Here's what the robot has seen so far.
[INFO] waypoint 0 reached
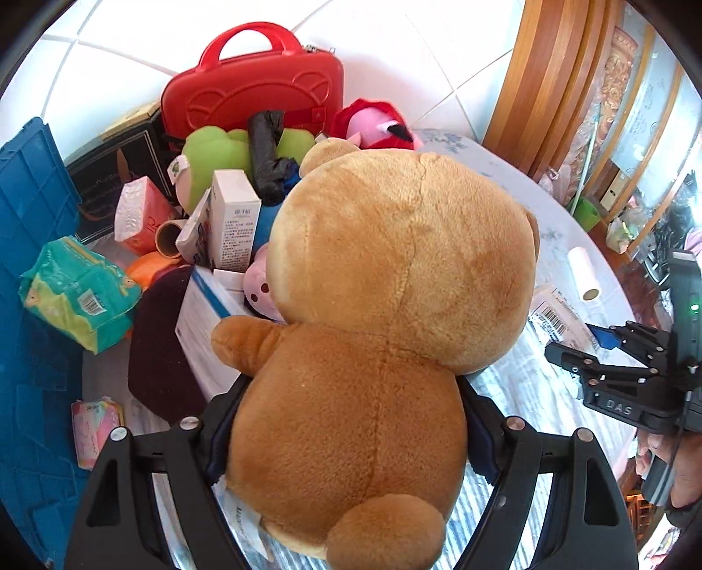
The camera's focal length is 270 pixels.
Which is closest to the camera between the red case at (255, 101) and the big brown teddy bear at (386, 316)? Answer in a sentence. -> The big brown teddy bear is in front.
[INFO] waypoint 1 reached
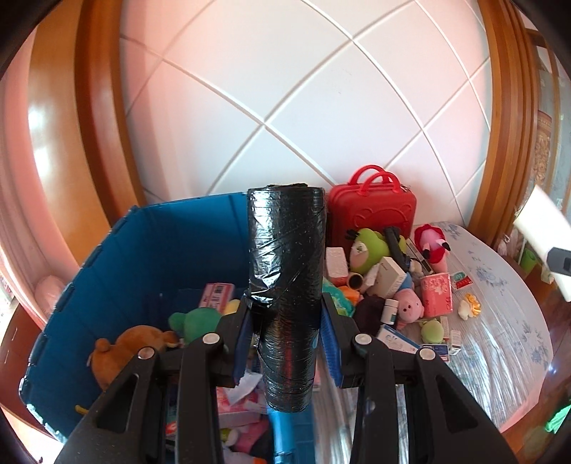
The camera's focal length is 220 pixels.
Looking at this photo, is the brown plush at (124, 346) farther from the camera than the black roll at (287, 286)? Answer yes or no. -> Yes.
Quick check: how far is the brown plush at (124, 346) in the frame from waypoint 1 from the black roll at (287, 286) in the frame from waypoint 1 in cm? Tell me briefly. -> Somewhere around 38.1 centimetres.
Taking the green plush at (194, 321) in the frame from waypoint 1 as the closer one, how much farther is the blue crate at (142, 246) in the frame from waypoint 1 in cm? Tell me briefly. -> 12.6 centimetres, approximately.
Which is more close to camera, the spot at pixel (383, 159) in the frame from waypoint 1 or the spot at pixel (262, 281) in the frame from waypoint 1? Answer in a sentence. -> The spot at pixel (262, 281) in the frame from waypoint 1 is closest.
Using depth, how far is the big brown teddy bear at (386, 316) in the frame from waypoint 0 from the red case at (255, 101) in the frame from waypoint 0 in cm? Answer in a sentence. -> I'd say 38.7 centimetres.
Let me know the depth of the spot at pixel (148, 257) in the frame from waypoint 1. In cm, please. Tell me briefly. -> Maybe 51.1 centimetres.
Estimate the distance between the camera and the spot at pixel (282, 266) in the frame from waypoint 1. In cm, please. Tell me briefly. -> About 9.5 centimetres from the camera.
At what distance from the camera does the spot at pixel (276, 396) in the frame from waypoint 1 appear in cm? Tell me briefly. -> Maybe 11.7 centimetres.
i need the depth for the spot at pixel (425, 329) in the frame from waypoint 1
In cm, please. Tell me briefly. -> About 44.0 centimetres from the camera.
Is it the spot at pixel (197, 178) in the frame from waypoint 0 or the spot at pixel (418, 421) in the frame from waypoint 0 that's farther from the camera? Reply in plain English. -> Probably the spot at pixel (197, 178) in the frame from waypoint 0.
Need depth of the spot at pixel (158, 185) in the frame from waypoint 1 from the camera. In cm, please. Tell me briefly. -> Roughly 65.8 centimetres from the viewpoint.
